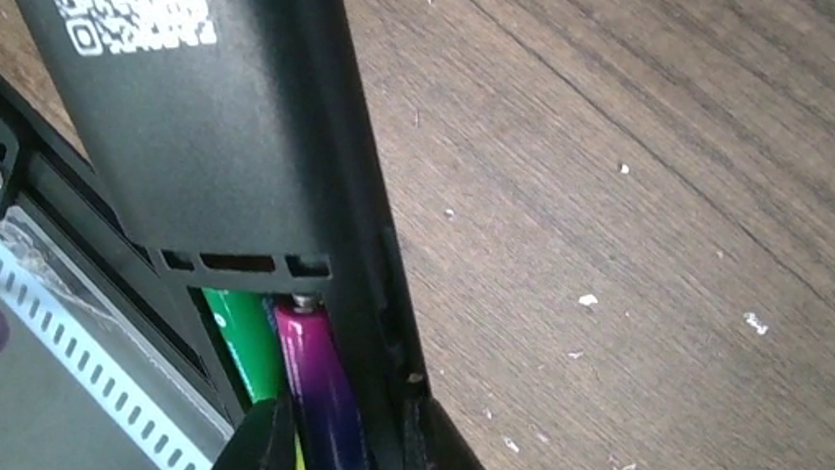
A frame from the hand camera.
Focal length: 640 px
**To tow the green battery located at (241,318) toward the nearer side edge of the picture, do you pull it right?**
no

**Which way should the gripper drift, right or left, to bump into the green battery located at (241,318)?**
left

